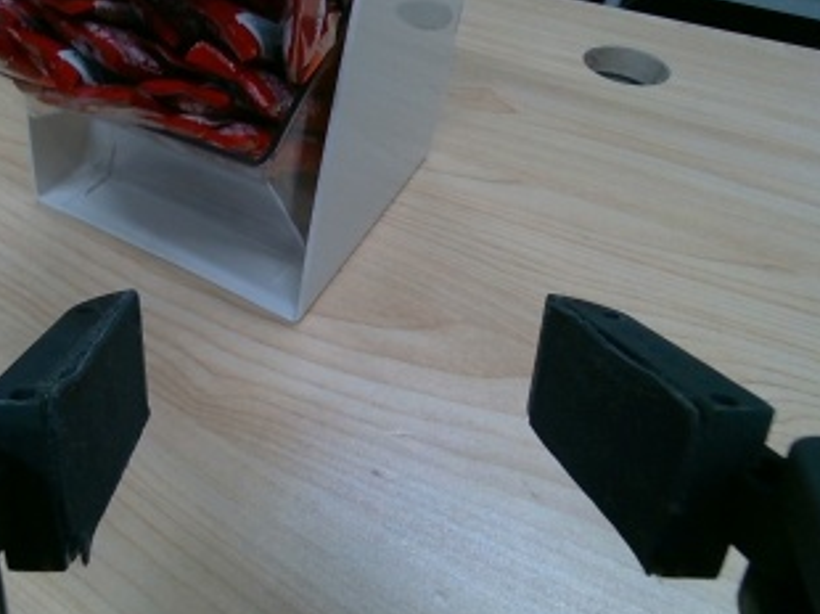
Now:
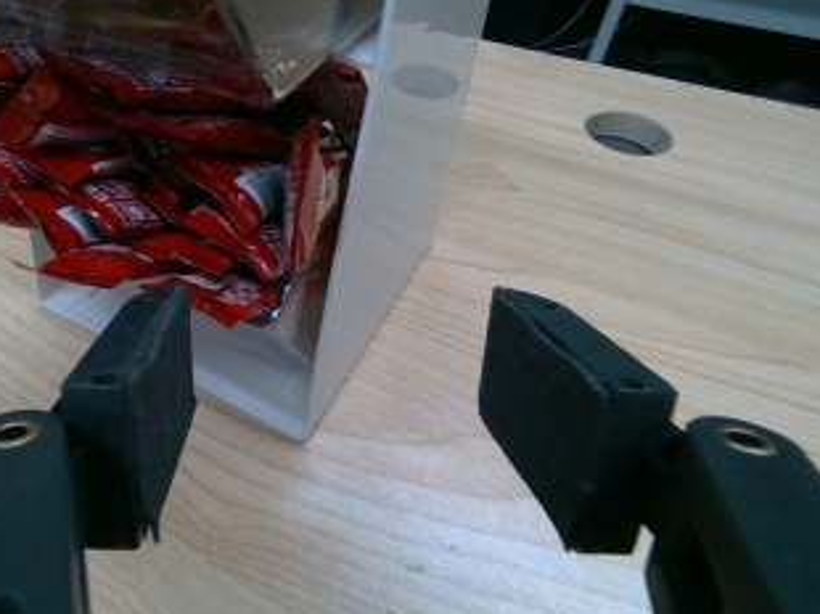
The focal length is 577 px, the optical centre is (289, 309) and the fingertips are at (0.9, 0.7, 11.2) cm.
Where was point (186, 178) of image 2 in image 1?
[187, 6]
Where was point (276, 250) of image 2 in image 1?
[274, 89]
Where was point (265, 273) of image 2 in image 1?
[263, 109]
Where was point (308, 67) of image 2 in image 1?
out of view
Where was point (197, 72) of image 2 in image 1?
out of view
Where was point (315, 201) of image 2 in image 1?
[313, 32]
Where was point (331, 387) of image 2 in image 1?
[324, 275]
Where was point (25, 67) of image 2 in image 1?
out of view
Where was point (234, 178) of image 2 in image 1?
[234, 13]
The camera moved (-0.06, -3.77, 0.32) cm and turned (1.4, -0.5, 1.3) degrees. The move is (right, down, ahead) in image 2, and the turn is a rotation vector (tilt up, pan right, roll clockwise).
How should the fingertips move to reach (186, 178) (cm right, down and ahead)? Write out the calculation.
Same point in image 1: (187, 6)
Lens distortion: small
With the camera's turn undone = (187, 6) rotated by (-1.4, 0.5, -1.3) degrees = (187, 26)
Shift in y = 26 − 178 = -152 px
Pixels from centre = 26 − 309 = -283 px
Depth = (focal length × move down − pixels from centre × move ahead) / shift = (577 × (-3.77) − (-283) × 0.32) / (-152) = (-2175.29 − (-90.56)) / (-152) = -2084.73 / (-152) = 13.7 cm
Right of the camera = (x − centre x) × depth / focal length = (186 − 289) × 13.7 / 577 = -2.4 cm
Down from the camera = (y − centre y) × depth / focal length = (178 − 309) × 13.7 / 577 = -3.1 cm
From the fingertips = (right, down, depth) − fingertips = (-2.4, -3.1, 13.7) − (0.9, 0.7, 11.2) = (-3.3, -3.8, 2.5) cm
Is that point where the fingertips would close? no
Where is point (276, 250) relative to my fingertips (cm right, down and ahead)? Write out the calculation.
Same point in image 1: (274, 89)
Lens distortion: small
With the camera's turn undone = (274, 89) rotated by (-1.4, 0.5, -1.3) degrees = (274, 105)
Shift in y = 105 − 250 = -145 px
Pixels from centre = 105 − 309 = -204 px
Depth = (focal length × move down − pixels from centre × move ahead) / shift = (577 × (-3.77) − (-204) × 0.32) / (-145) = (-2175.29 − (-65.28)) / (-145) = -2110.01 / (-145) = 14.6 cm
Right of the camera = (x − centre x) × depth / focal length = (276 − 289) × 14.6 / 577 = -0.3 cm
Down from the camera = (y − centre y) × depth / focal length = (250 − 309) × 14.6 / 577 = -1.5 cm
From the fingertips = (right, down, depth) − fingertips = (-0.3, -1.5, 14.6) − (0.9, 0.7, 11.2) = (-1.2, -2.2, 3.4) cm
Is that point where the fingertips would close? no
